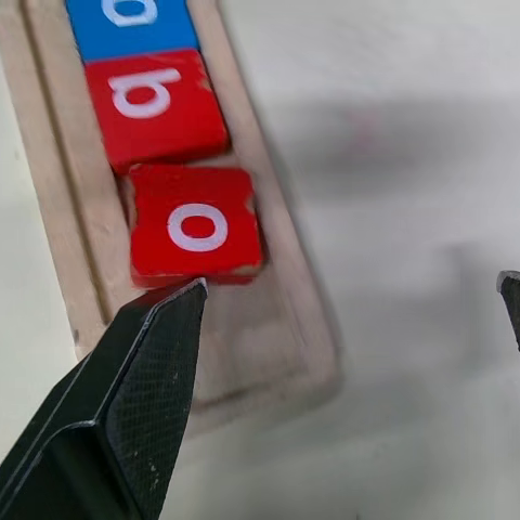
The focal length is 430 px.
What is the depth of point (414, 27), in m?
0.158
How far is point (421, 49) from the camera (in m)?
0.157
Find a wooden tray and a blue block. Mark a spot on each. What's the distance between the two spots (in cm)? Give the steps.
Wooden tray: at (268, 351), depth ~ 11.3 cm
Blue block: at (111, 27), depth ~ 11.8 cm
Difference across the image ~ 10.0 cm
Depth difference = 11.8 - 11.3 = 0.5 cm
Total distance = sqrt(difference across the image**2 + depth difference**2) = sqrt(10.0**2 + 0.5**2) = 10.0 cm
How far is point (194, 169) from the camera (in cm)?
11.4
